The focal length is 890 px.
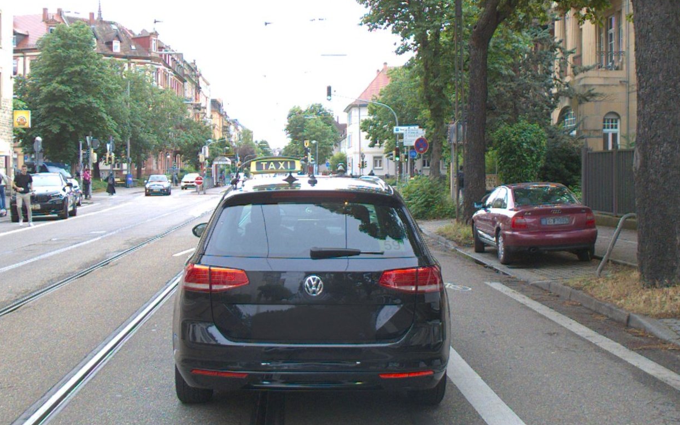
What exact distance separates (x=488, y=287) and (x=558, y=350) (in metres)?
4.69

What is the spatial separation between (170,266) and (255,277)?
9.99 meters

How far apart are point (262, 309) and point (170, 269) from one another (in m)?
9.66

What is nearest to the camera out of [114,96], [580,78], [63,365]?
[63,365]

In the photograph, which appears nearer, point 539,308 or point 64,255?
point 539,308

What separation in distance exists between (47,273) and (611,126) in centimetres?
3060

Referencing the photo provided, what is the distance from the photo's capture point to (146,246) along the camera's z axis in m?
18.9

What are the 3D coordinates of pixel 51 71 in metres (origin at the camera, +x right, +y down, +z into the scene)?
(-23.73, -11.06, 72.37)

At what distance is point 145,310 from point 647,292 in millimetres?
5781

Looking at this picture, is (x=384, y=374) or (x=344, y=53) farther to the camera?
(x=344, y=53)

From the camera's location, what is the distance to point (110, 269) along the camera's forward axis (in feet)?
46.9

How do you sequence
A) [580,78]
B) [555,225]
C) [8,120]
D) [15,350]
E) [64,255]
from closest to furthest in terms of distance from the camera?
[15,350]
[555,225]
[64,255]
[580,78]
[8,120]

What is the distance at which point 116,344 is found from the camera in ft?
26.4

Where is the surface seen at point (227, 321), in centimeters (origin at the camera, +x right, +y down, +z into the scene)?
(-63, 58, 503)

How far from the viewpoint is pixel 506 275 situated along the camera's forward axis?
14605mm

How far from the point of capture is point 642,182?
36.4ft

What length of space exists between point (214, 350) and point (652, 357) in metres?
4.68

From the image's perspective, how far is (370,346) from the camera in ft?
16.5

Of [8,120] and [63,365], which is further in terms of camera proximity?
[8,120]

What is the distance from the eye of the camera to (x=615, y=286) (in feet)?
37.1

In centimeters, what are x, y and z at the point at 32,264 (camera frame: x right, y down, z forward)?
(-527, 85, 1518)

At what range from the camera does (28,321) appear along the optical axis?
9.22m

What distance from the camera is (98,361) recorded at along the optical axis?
731 cm
